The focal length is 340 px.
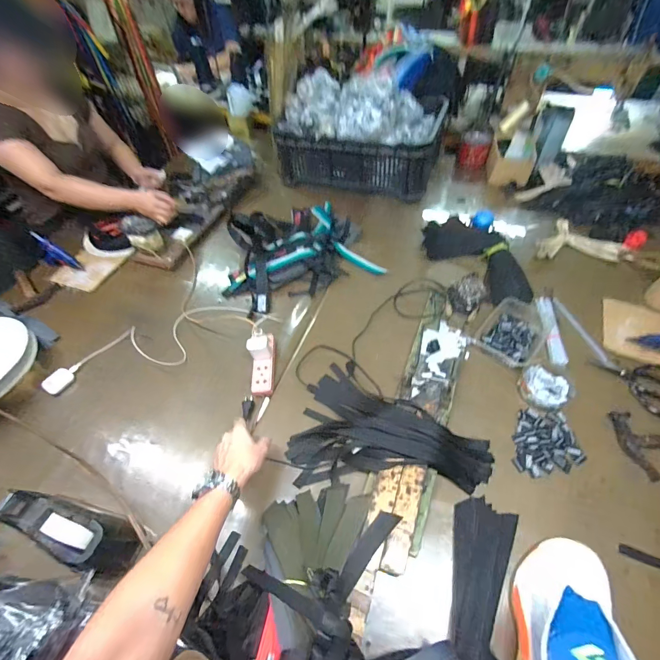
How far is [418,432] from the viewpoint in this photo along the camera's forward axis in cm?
62.2

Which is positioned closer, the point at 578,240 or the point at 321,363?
the point at 321,363

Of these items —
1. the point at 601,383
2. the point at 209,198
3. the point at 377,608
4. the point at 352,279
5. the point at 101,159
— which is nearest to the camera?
the point at 377,608

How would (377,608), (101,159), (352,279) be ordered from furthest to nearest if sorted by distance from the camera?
(101,159) > (352,279) > (377,608)

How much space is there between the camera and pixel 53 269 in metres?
0.977

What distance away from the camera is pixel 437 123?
1.075m

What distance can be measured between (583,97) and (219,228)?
1.475m

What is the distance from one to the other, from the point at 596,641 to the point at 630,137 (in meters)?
1.593

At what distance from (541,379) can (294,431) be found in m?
0.510

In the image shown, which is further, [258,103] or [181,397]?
[258,103]

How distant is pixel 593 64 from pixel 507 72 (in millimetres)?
293

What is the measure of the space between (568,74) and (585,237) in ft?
2.648

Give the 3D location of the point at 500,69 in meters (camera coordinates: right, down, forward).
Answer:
(0.694, -1.059, 1.383)

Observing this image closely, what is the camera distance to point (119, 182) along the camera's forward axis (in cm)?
134.5

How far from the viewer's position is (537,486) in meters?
0.595

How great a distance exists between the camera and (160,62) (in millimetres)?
1779

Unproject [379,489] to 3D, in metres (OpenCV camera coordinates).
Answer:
(0.081, 0.260, 0.553)

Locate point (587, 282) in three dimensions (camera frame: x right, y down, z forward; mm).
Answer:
(652, -120, 863)

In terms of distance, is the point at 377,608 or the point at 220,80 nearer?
the point at 377,608

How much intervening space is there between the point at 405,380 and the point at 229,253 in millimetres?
646

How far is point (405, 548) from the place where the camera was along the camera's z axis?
0.513 m

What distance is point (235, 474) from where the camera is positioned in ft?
1.587

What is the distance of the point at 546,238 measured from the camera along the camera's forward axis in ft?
3.161
